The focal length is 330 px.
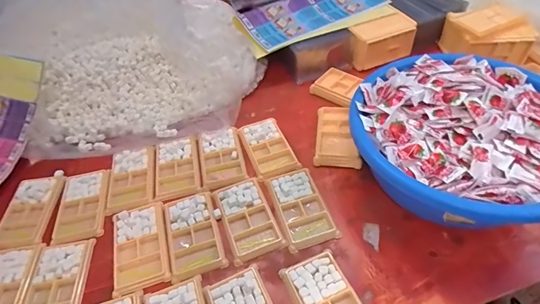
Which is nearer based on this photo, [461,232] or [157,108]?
[461,232]

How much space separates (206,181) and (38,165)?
0.341 metres

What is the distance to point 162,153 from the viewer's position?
0.642m

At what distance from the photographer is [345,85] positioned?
71.8 cm

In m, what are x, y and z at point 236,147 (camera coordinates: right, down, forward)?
(-0.065, -0.009, 0.636)

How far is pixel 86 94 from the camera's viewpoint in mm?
703

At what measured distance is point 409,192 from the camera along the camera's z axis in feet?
1.502

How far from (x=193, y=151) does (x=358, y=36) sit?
1.399 ft

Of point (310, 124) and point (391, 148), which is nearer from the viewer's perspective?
point (391, 148)

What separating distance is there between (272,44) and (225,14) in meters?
0.239

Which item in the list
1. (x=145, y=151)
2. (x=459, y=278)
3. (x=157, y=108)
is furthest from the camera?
(x=157, y=108)

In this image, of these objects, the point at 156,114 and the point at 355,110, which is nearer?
the point at 355,110

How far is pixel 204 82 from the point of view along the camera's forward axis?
742 mm

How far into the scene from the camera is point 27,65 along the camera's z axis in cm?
69.5

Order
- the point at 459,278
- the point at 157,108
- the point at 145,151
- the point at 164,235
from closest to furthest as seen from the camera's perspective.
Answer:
the point at 459,278, the point at 164,235, the point at 145,151, the point at 157,108

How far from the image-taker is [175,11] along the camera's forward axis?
91.4cm

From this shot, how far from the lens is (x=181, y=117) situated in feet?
2.279

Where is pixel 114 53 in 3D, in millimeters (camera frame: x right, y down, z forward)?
(-377, -237, 806)

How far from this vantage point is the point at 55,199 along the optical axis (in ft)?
1.961

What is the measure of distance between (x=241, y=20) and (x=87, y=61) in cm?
38.2

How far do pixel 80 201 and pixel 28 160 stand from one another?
162 mm

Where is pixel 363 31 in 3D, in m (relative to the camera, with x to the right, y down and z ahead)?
(0.206, -0.265, 0.735)

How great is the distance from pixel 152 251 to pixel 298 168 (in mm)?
271
